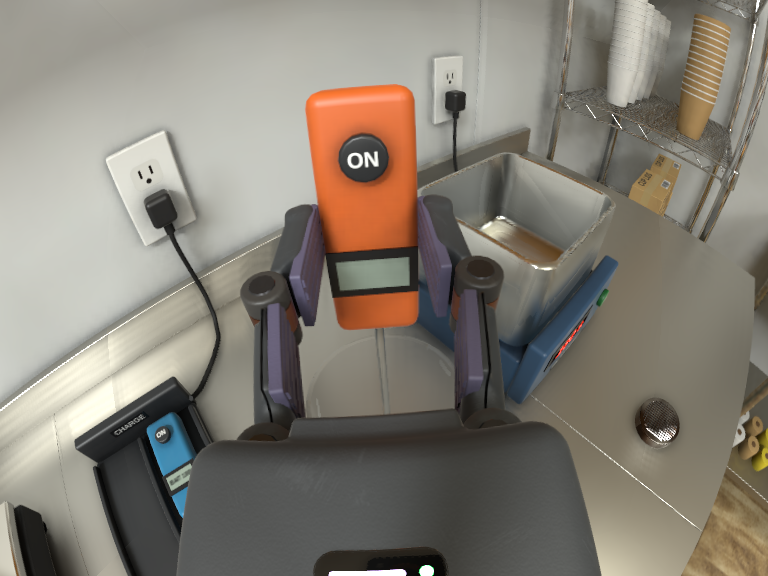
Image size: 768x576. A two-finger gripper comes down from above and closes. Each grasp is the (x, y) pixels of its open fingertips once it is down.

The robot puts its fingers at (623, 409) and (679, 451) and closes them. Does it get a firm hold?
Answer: Yes

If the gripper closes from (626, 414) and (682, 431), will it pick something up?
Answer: Yes

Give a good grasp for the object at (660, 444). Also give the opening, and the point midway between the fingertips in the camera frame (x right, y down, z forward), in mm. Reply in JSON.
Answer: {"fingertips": [[636, 397], [673, 451]], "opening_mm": 79, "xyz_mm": [293, 147, 283]}

